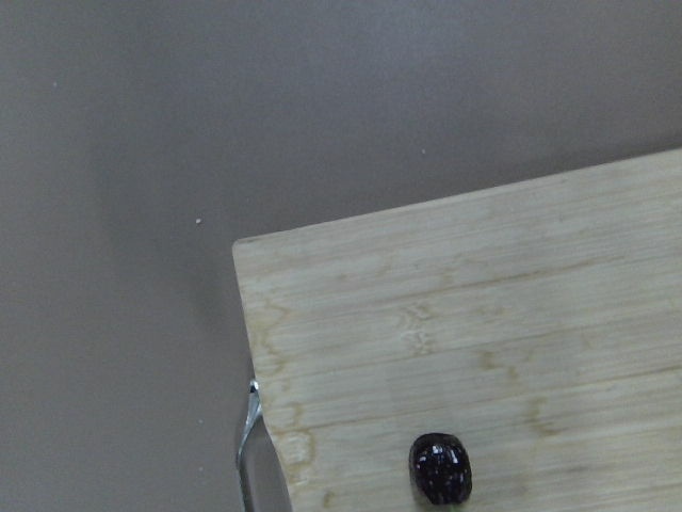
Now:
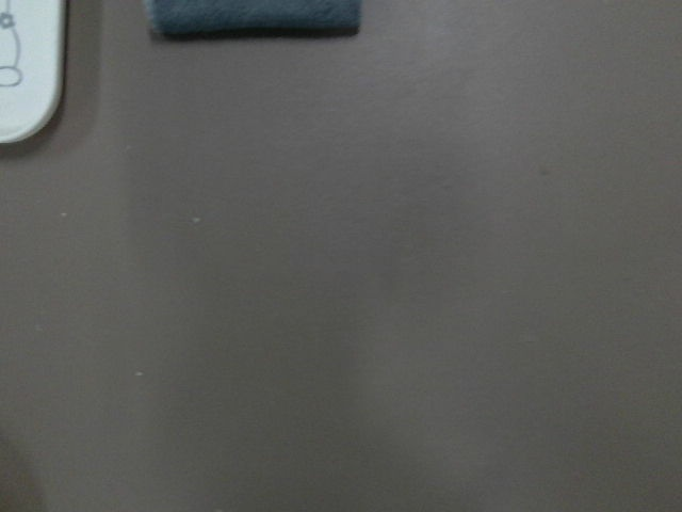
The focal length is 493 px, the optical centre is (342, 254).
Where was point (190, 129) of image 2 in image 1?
out of view
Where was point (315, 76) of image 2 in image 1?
out of view
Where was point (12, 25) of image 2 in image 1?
out of view
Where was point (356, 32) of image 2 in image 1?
out of view
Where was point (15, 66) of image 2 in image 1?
out of view
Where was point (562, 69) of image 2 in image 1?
out of view
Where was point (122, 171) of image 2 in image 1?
out of view
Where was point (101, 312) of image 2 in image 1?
out of view
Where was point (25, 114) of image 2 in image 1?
out of view
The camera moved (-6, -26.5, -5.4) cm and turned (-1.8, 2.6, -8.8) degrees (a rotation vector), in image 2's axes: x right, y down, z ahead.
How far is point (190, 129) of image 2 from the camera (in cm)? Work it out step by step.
Match in image 1: out of view, so can't triangulate
Depth ≈ 29.1 cm
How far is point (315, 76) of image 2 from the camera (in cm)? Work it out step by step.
Match in image 1: out of view, so can't triangulate
Depth ≈ 28.7 cm
